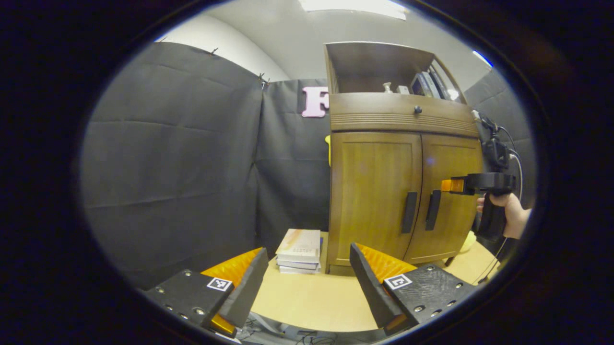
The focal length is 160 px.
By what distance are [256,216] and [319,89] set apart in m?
1.219

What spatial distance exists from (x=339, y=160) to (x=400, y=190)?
8.46 inches

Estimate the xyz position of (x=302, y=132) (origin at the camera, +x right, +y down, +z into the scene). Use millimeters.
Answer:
(-26, -345, 1061)

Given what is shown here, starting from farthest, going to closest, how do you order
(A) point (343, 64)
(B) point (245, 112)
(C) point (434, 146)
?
(B) point (245, 112) → (A) point (343, 64) → (C) point (434, 146)

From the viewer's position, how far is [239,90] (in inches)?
35.63

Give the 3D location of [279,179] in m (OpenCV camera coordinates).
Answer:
(-0.179, 0.037, 1.037)

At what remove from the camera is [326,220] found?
0.995m

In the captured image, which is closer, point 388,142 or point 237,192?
point 388,142

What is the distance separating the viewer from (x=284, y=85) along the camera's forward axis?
112.2 cm

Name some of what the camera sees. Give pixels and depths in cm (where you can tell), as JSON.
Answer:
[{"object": "light wooden table", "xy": [312, 302]}, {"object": "wooden shoe cabinet", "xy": [374, 191], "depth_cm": 41.8}, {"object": "small knob", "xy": [418, 109], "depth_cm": 33.6}, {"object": "open shelf", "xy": [383, 72], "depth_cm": 64.1}]

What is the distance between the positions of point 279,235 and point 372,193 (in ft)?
2.756

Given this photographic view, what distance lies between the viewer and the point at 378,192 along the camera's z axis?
413 millimetres

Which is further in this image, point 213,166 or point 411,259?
point 213,166

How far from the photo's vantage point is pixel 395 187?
394 millimetres

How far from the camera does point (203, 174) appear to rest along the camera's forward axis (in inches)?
26.73

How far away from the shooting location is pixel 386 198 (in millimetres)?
405

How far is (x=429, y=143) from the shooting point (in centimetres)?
34.6

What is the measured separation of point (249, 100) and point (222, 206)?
2.948 feet
